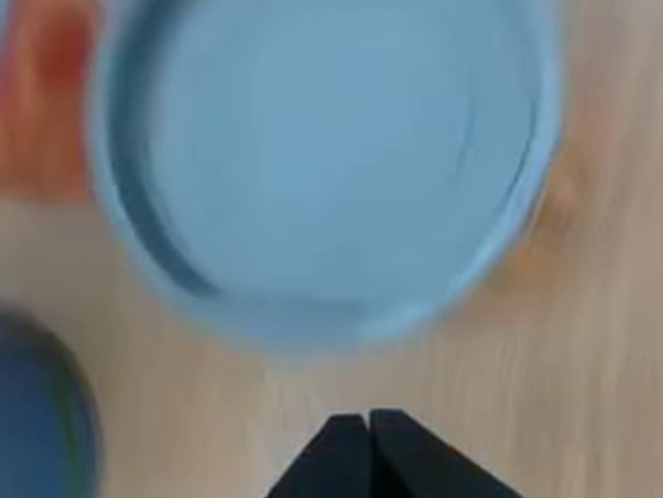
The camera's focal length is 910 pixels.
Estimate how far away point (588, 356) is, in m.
0.161
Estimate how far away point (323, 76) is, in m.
0.120
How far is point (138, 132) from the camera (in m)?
0.127
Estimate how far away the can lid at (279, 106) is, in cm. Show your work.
Real size ~ 5.9 cm
Edges: (93, 106), (560, 106)
Apparent size = 560 - 93 = 467 px
Depth = focal length * real size / apparent size = 910 * 5.9 / 467 = 11.5 cm
